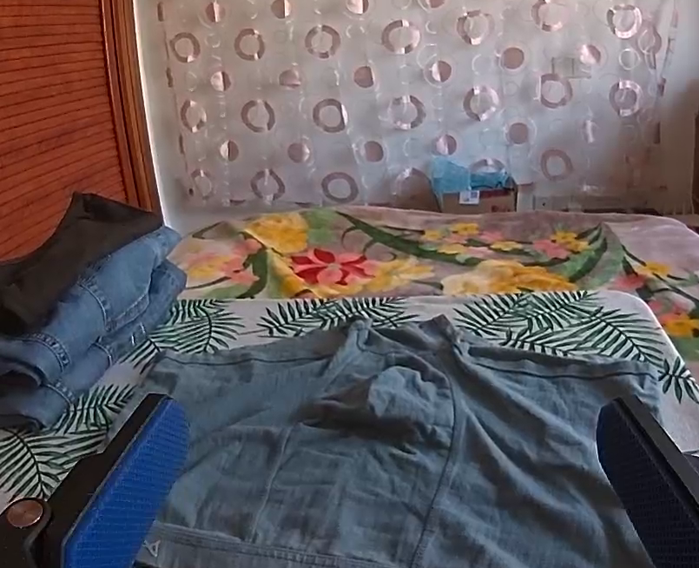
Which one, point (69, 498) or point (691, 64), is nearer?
point (69, 498)

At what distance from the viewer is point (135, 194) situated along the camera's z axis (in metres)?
1.50

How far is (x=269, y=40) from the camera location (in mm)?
2136

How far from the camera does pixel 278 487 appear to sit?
260 millimetres

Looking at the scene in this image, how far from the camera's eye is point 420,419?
289mm

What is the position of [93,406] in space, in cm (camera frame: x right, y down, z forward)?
(-21.1, 10.1, 40.6)

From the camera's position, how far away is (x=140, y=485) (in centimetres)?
9.1

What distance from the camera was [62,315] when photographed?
1.331 feet

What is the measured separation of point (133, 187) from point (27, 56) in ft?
1.77

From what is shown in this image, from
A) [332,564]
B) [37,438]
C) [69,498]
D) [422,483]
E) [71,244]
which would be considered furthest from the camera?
[71,244]

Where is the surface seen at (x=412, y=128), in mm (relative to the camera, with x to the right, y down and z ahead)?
(256, -640, 2169)

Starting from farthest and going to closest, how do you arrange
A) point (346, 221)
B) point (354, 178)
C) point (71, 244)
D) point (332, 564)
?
point (354, 178), point (346, 221), point (71, 244), point (332, 564)

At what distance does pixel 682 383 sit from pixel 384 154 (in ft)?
6.59

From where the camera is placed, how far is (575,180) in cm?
207.0

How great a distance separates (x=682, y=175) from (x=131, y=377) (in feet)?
7.43

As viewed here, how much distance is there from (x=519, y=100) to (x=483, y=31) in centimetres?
31.7

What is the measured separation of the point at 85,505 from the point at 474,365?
0.29m

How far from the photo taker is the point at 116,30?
4.363 ft

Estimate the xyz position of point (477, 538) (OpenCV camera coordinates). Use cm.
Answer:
(5.3, 10.9, 21.1)

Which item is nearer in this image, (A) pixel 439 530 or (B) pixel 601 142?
(A) pixel 439 530

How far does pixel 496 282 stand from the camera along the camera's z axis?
117.2cm

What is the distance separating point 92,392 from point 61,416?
0.125 ft

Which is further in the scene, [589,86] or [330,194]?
[330,194]
